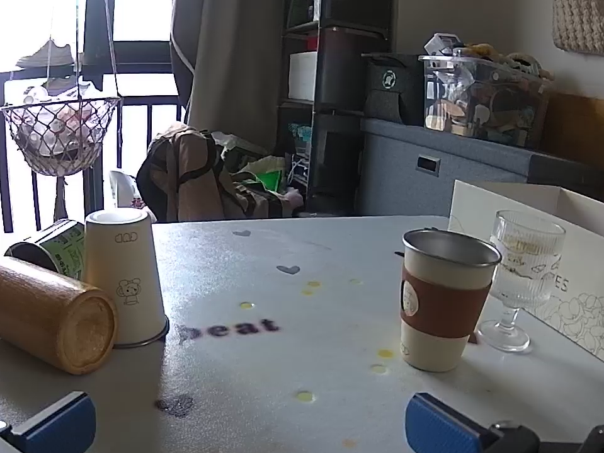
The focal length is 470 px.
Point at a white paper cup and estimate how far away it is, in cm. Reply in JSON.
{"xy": [124, 278], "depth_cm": 37.1}
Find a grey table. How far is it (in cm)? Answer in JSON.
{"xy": [264, 395], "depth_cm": 33.7}
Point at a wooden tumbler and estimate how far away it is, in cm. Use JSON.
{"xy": [44, 314], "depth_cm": 31.9}
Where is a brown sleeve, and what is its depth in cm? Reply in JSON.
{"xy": [444, 307], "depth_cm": 34.0}
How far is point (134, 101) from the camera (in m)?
1.934
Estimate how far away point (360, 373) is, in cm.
36.6
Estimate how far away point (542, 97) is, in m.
1.079
